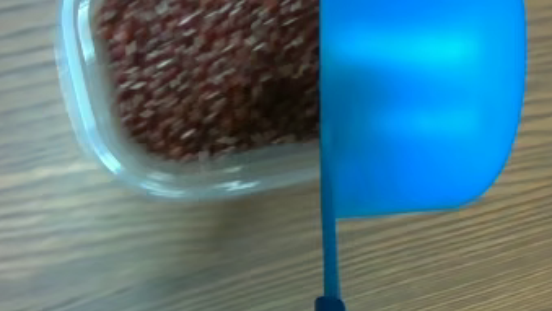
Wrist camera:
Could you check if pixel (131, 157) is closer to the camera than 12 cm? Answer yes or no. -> no
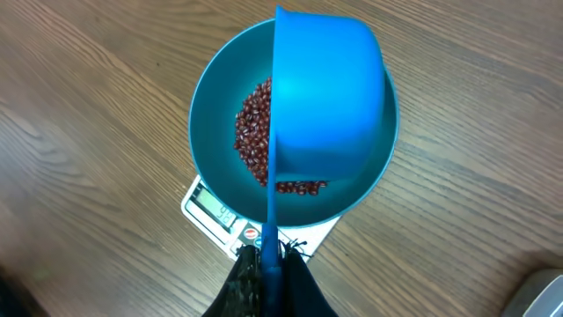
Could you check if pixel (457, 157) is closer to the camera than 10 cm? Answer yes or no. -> no
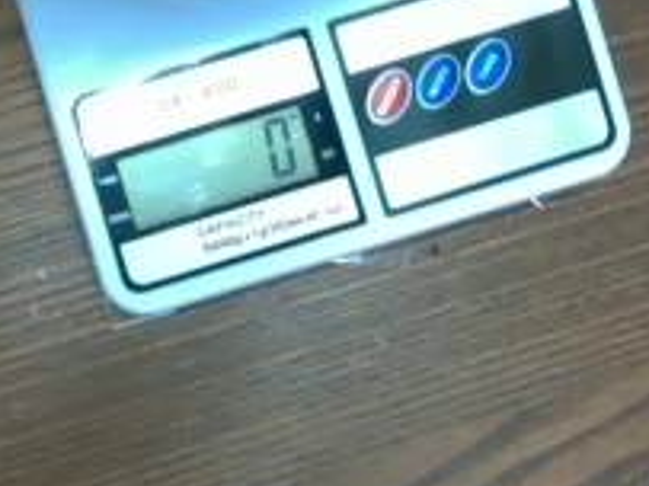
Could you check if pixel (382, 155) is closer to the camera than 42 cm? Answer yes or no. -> yes
